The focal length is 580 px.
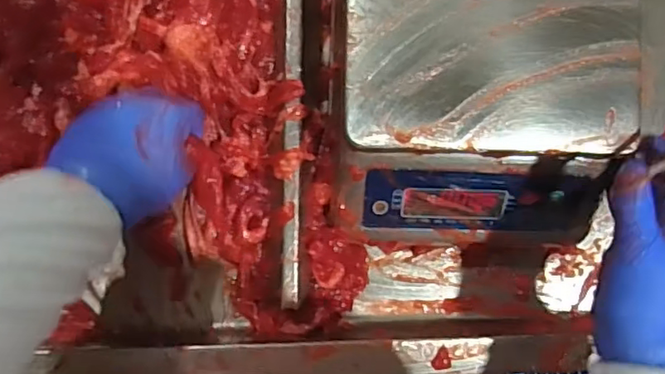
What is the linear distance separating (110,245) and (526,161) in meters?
0.314

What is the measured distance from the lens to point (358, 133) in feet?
1.390

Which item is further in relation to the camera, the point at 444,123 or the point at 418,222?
the point at 418,222

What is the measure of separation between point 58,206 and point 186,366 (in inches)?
7.03

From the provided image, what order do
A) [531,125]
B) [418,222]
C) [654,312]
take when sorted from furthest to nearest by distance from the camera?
[418,222] > [531,125] > [654,312]

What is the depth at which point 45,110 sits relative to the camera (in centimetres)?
51.1

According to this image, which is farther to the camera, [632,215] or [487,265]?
[487,265]

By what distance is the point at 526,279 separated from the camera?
1.775 feet

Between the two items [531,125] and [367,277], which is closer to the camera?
[531,125]

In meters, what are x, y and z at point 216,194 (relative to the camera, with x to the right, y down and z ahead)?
(-0.100, 0.007, 0.513)

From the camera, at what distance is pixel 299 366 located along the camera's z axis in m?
0.483

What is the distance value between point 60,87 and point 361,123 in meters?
0.271

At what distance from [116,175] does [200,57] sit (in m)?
0.136

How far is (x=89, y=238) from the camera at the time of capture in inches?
15.36

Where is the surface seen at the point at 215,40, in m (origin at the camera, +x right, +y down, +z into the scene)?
(-0.097, -0.122, 0.496)

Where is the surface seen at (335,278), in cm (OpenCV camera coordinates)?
(0.4, 8.1, 51.1)

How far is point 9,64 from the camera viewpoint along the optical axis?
0.499 m

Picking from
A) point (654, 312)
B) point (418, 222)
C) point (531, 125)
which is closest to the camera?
point (654, 312)

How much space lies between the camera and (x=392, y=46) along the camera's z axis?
0.423 meters

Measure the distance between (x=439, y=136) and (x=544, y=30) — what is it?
115 millimetres

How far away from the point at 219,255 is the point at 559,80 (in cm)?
32.1

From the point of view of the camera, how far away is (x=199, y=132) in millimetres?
498

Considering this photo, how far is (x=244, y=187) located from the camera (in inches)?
20.33
